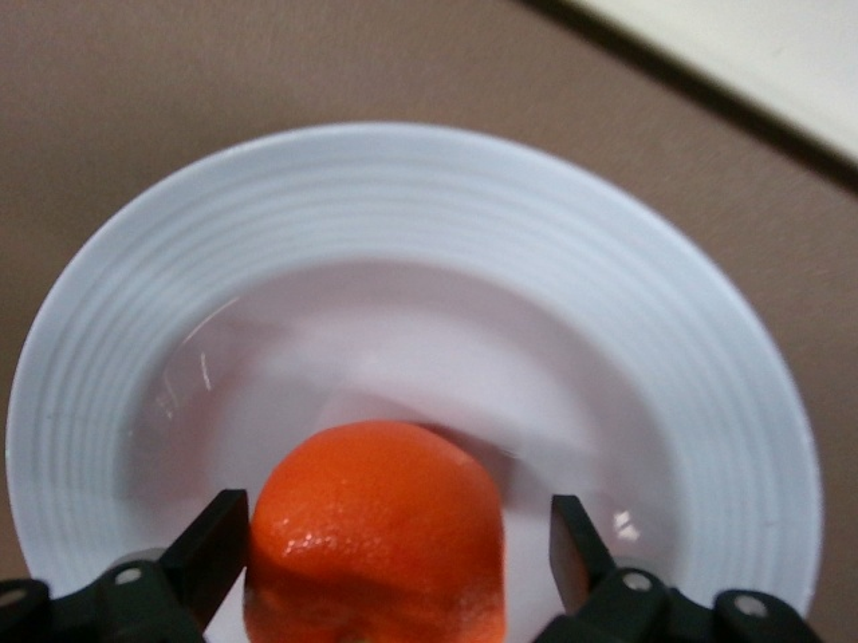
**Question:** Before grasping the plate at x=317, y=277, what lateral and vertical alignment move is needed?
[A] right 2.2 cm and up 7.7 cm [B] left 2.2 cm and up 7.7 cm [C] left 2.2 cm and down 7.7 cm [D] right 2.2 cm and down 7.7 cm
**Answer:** B

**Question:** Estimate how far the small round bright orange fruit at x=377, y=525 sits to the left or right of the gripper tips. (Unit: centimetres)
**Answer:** Left 0.2 cm.

